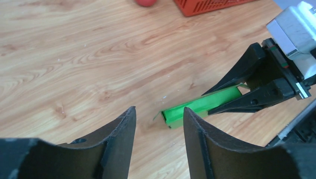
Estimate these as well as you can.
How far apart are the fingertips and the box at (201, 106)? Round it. ~12 centimeters
